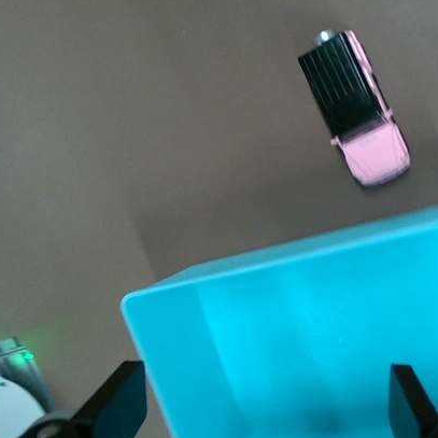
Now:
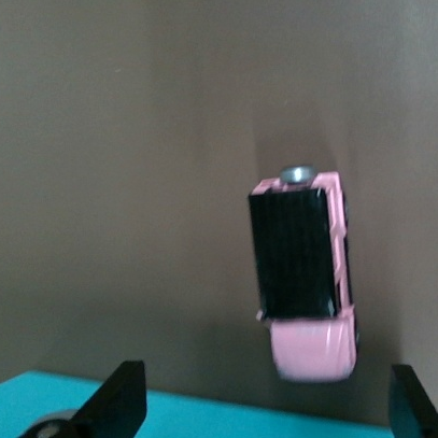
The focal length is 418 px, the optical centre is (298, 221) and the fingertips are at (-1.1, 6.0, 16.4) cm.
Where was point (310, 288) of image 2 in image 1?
[357, 100]
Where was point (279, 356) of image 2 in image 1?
[355, 168]
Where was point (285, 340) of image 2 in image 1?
[355, 154]
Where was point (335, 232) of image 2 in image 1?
[361, 63]
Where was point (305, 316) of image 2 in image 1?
[361, 129]
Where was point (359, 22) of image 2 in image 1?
out of view
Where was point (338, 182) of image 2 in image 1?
[353, 34]
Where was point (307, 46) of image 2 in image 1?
out of view
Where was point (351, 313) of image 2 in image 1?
[391, 116]
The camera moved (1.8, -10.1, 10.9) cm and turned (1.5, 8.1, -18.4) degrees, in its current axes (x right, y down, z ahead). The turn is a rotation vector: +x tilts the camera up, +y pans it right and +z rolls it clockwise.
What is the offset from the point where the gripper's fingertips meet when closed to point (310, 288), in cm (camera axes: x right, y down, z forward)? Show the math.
Match in image 1: (357, 100)
Lens distortion: small
Corrected for the turn = (357, 100) rotated by (-1.5, -8.1, 18.4) degrees = (331, 128)
Shift in y = 128 - 288 = -160 px
Pixels from centre = 128 - 221 = -93 px
Depth = (focal length * move down - pixels from centre * move ahead) / shift = (418 * (-10.1) - (-93) * 10.9) / (-160) = (-4221.8 - (-1013.7)) / (-160) = -3208.1 / (-160) = 20.1 cm
Right of the camera = (x - centre x) * depth / focal length = (310 - 298) * 20.1 / 418 = 0.6 cm
Down from the camera = (y - centre y) * depth / focal length = (288 - 221) * 20.1 / 418 = 3.2 cm
Offset = (right, down, depth) - fingertips = (0.6, 3.2, 20.1) - (-1.1, 6.0, 16.4) = (1.7, -2.8, 3.7) cm
Would the fingertips close on that exact spot? no
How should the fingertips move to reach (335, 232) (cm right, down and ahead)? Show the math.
Match in image 1: (361, 63)
Lens distortion: small
Corrected for the turn = (361, 63) rotated by (-1.5, -8.1, 18.4) degrees = (346, 96)
Shift in y = 96 - 232 = -136 px
Pixels from centre = 96 - 221 = -125 px
Depth = (focal length * move down - pixels from centre * move ahead) / shift = (418 * (-10.1) - (-125) * 10.9) / (-136) = (-4221.8 - (-1362.5)) / (-136) = -2859.3 / (-136) = 21.0 cm
Right of the camera = (x - centre x) * depth / focal length = (335 - 298) * 21.0 / 418 = 1.9 cm
Down from the camera = (y - centre y) * depth / focal length = (232 - 221) * 21.0 / 418 = 0.6 cm
Offset = (right, down, depth) - fingertips = (1.9, 0.6, 21.0) - (-1.1, 6.0, 16.4) = (3.0, -5.4, 4.6) cm
Would the fingertips close on that exact spot? no
